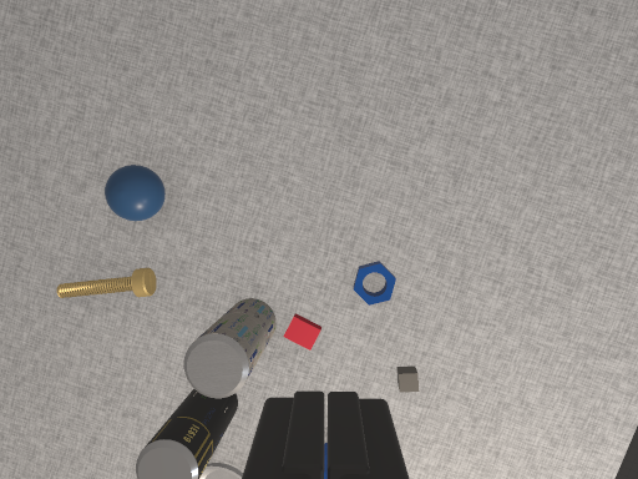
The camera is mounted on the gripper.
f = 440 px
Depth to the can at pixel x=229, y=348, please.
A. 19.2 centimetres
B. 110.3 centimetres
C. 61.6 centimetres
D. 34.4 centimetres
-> D
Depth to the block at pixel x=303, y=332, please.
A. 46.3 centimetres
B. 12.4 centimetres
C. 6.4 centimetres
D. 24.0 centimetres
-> A
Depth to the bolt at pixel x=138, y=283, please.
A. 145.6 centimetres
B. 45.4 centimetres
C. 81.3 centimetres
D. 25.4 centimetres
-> B
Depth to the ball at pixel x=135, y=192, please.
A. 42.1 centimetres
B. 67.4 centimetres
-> A
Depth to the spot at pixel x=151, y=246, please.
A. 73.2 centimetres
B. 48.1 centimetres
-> B
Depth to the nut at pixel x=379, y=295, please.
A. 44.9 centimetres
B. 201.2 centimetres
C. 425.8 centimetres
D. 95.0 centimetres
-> A
